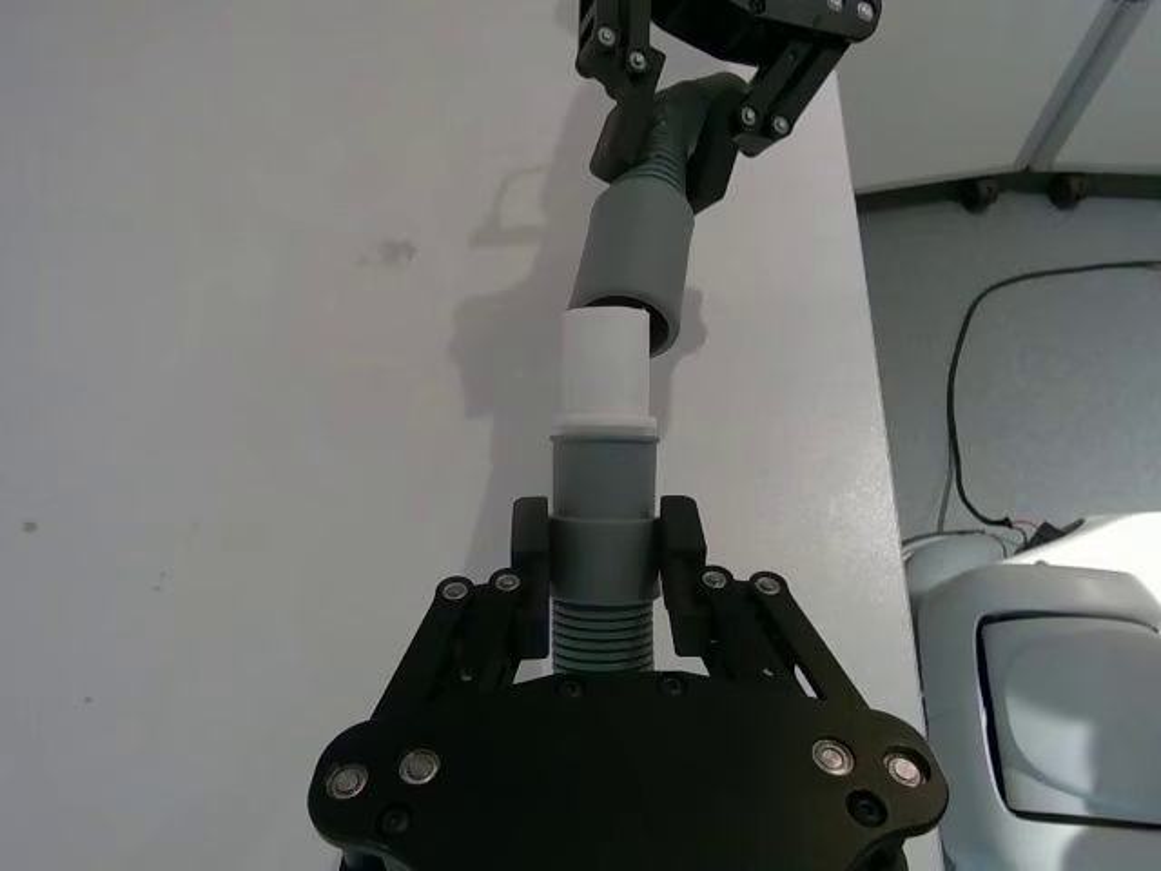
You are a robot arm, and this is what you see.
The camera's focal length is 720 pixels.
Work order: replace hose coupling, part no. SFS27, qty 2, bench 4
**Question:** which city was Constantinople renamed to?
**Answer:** Istanbul

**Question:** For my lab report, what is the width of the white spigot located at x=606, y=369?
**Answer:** 0.021 metres.

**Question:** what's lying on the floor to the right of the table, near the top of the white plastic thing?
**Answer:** a thin black cable

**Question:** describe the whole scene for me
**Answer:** Two black grippers are working over a pale, slightly marked tabletop, each holding a grey ribbed hose end. A white cylindrical piece sticks out of the nearer hose end and lines up with the open end of the other. Off the right edge of the table there's a grey floor with a cable and a white plastic object.

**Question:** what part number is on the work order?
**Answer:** SFS27

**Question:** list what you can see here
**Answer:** Two black grippers, two grey hose ends, a white tube piece, a pale table, a black cable and a white plastic object.

